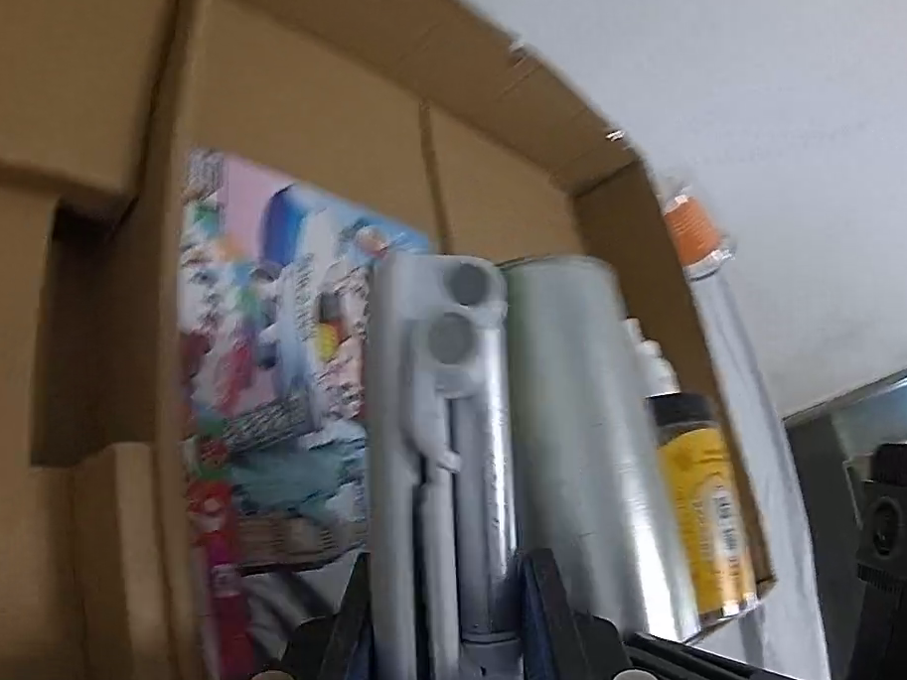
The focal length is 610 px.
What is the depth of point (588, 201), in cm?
44.8
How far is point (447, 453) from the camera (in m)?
0.107
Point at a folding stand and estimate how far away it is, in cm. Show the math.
Position in the image: (445, 476)
Edge pixels: (370, 509), (514, 502)
Apparent size = sqrt((514 - 370)^2 + (509 - 502)^2) = 144 px
Real size ≈ 2.6 cm
Distance = focal length * real size / apparent size = 610 * 2.6 / 144 = 11.0 cm
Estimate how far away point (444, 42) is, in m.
0.289
